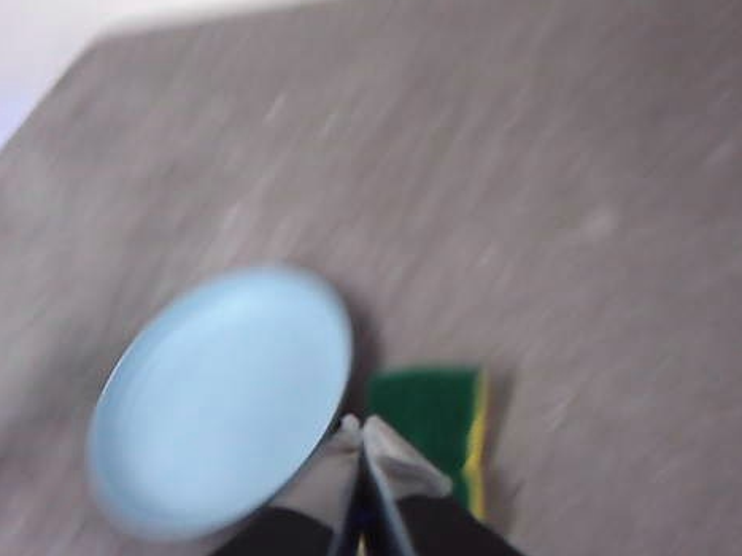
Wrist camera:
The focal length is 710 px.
Sideways adjustment for the sponge at 434,404?
Right 1.6 inches

5.7 inches forward along the gripper axis — would that still leave it short of the sponge at 434,404? (yes/no)
Yes

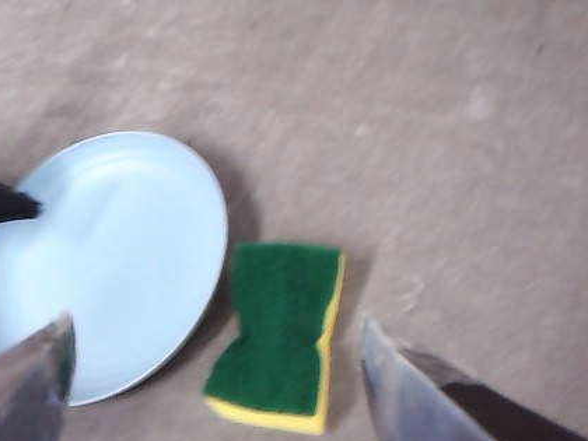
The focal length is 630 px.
Sideways adjustment for the plate at 122,248?
Left 2.8 inches

28 inches forward along the gripper axis — would that still leave it short of the plate at 122,248? (yes/no)
No

